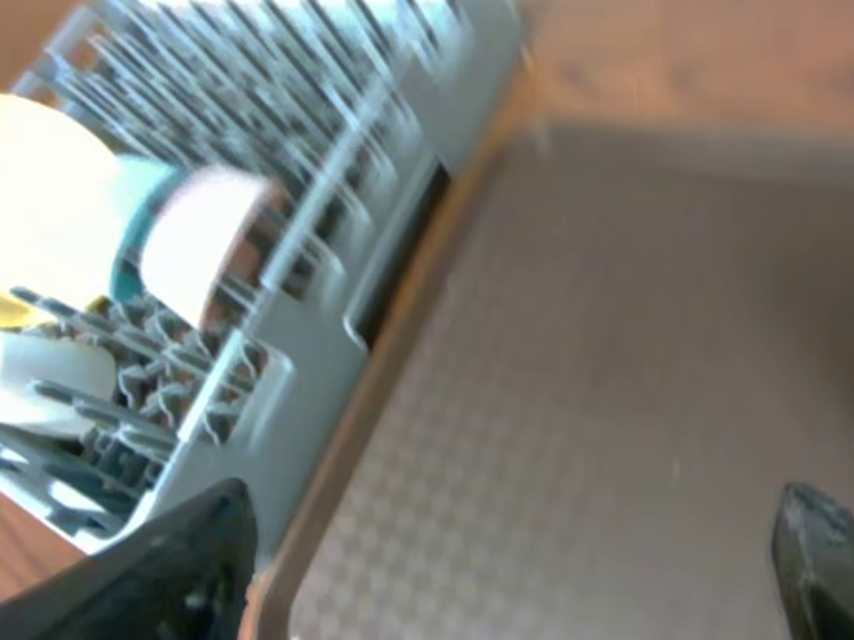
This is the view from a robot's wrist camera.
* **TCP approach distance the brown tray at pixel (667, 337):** 248 mm.
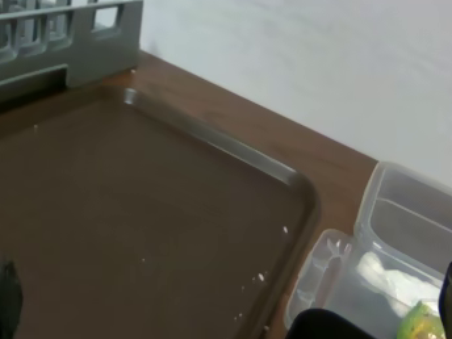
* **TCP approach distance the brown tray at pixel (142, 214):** 234 mm.
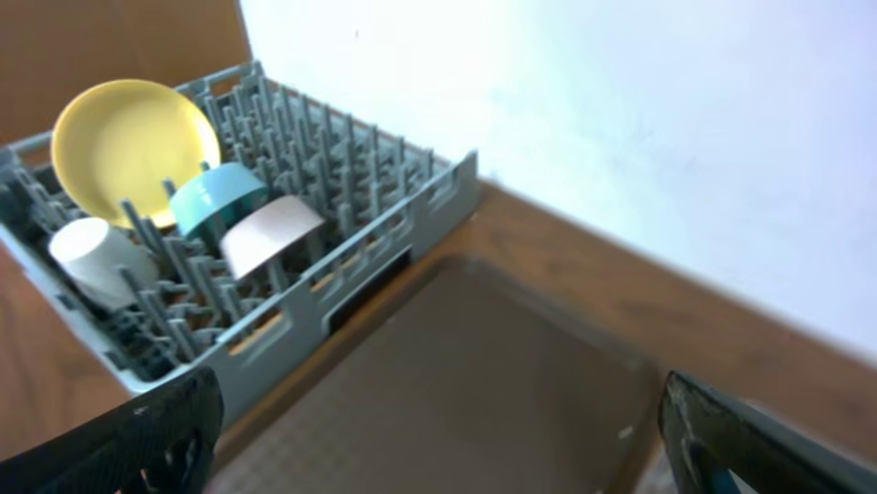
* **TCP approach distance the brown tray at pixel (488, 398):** 274 mm.
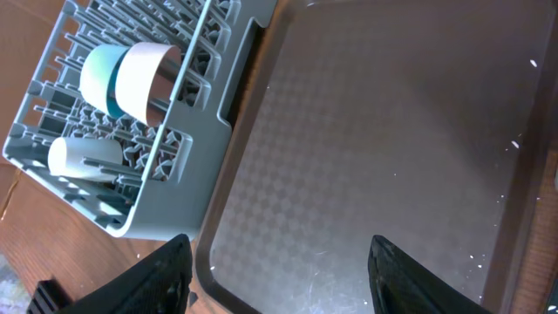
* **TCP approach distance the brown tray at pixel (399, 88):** 220 mm.
